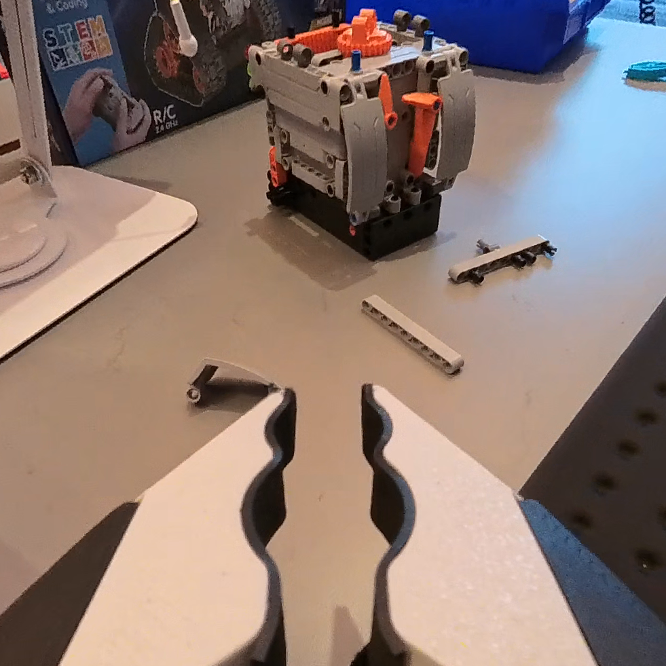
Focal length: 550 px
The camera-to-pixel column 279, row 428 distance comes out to 4.6 inches.
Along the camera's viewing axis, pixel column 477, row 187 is 16.9 inches out.
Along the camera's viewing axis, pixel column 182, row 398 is 10.6 inches out.
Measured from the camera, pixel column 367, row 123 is 12.1 inches away.
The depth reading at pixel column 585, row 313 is 12.2 inches.
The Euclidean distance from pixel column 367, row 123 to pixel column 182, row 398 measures 6.6 inches.
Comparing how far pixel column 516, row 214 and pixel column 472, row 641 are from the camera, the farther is pixel column 516, row 214.
